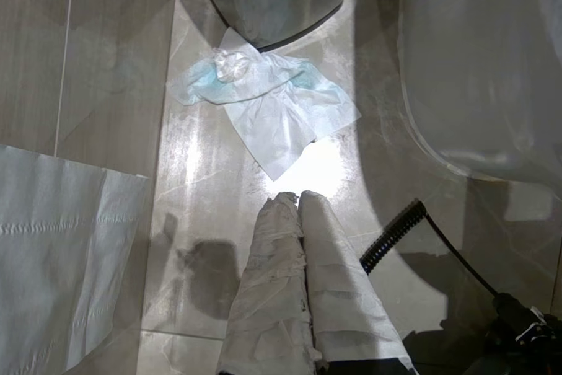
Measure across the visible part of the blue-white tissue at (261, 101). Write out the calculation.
Real size ≈ 13.7 cm
Edge pixels: (237, 131), (298, 58)
Size in pixels = √((298 - 237)² + (131 - 58)²) = 95 px
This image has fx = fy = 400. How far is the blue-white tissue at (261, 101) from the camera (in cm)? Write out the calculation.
Distance = focal length × real size / size in pixels = 400 × 13.7 / 95 = 57.7 cm
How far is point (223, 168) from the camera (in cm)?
59.3
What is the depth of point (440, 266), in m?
0.600
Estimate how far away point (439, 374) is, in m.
0.608
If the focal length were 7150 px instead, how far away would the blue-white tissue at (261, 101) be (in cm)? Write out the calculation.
Distance = focal length × real size / size in pixels = 7150 × 13.7 / 95 = 1031.1 cm
